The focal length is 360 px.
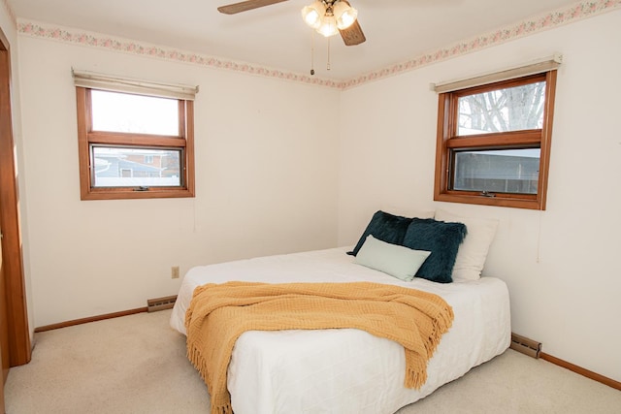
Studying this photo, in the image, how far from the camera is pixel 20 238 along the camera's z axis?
238cm

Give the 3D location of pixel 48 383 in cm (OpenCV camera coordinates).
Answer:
(-157, 106, 219)

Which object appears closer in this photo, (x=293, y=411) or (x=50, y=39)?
(x=293, y=411)

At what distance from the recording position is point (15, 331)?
2.34m

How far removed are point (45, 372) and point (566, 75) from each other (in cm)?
384

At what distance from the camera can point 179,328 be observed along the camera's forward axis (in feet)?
8.27

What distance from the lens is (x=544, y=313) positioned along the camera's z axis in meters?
2.55

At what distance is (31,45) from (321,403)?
3124mm

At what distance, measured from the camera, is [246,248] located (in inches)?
147

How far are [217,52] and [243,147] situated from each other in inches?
34.9

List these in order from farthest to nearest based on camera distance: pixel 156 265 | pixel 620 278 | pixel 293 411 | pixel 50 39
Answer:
1. pixel 156 265
2. pixel 50 39
3. pixel 620 278
4. pixel 293 411

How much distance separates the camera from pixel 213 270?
2666 millimetres

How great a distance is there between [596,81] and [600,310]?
4.67ft

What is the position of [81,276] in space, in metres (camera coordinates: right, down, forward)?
(-1.88, 0.57, 3.00)

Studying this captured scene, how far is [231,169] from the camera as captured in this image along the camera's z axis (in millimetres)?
3578

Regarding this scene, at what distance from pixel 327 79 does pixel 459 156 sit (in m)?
1.72

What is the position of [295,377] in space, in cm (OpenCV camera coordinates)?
(-6, 74, 158)

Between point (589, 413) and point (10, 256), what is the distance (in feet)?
11.5

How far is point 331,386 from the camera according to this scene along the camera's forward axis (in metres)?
1.66

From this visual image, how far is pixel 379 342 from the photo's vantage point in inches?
71.0

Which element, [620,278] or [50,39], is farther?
[50,39]

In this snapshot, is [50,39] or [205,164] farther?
[205,164]

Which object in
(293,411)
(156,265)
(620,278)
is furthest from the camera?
(156,265)
